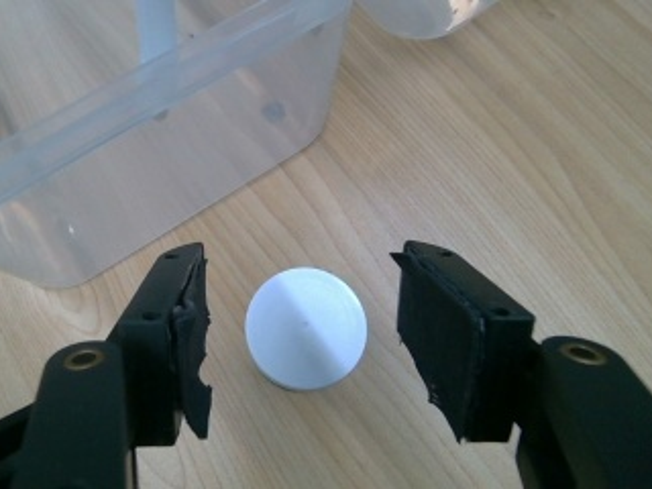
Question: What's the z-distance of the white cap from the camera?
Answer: 145 mm

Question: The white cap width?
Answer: 40 mm

